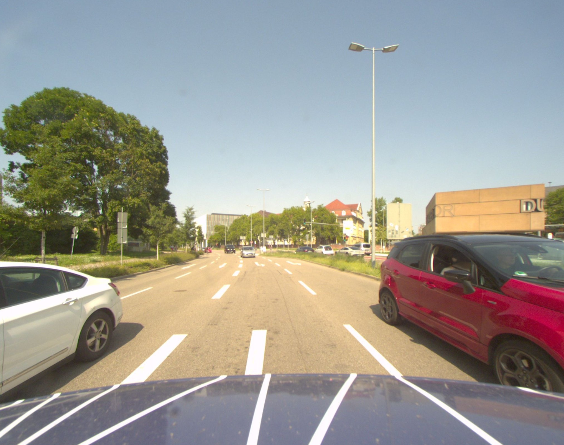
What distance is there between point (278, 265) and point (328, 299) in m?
13.3

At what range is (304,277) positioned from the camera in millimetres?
12662

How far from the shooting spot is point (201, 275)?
568 inches

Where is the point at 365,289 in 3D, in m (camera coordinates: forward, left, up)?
(9.09, -2.96, -2.44)

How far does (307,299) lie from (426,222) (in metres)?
41.0

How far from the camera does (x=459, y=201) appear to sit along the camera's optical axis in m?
30.2

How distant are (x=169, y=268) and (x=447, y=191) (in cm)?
3096

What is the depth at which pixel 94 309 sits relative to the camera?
3.34 m

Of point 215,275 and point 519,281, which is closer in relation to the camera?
point 519,281

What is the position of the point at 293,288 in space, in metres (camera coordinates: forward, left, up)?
(9.63, -0.40, -2.58)

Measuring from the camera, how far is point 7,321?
7.50 feet

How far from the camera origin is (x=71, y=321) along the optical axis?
9.39 ft

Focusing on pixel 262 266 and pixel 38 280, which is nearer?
pixel 38 280

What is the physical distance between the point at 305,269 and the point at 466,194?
23968 mm

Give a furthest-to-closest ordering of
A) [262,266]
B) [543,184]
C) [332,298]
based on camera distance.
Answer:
[543,184] → [262,266] → [332,298]

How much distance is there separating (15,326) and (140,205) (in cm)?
2654

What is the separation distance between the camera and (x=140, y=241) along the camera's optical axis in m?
43.2

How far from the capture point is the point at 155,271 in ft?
55.9

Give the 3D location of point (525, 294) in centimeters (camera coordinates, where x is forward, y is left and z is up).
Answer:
(249, -230, -70)

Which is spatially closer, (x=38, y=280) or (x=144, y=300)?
(x=38, y=280)

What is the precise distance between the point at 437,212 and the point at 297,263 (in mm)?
19399

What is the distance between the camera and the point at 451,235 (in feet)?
109

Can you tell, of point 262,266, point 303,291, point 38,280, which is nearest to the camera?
point 38,280
